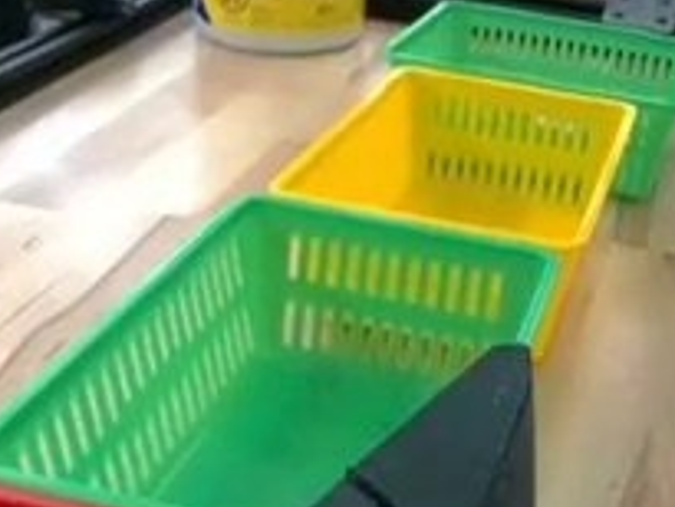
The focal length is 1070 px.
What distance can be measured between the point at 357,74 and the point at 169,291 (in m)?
0.346

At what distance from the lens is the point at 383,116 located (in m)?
0.470

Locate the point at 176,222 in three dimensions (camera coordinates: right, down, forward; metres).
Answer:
(-0.068, -0.014, 0.491)

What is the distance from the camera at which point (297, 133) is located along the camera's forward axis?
57.7 cm

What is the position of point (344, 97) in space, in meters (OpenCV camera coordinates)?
(0.006, -0.090, 0.621)

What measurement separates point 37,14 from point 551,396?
0.427 meters

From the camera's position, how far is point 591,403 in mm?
377

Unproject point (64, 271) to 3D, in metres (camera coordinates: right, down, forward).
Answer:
(-0.105, 0.007, 0.452)

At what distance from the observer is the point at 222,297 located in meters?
0.365

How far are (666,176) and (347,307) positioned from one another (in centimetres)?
24.2

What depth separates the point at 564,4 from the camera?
765 mm

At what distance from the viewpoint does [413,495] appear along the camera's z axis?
7.4 centimetres

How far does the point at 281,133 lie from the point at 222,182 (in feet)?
0.212

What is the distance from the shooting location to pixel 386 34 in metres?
0.732

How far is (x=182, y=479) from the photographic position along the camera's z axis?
0.343 metres

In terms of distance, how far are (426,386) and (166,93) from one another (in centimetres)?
29.6

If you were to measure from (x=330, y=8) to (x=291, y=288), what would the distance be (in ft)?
1.119

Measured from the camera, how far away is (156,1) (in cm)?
71.6
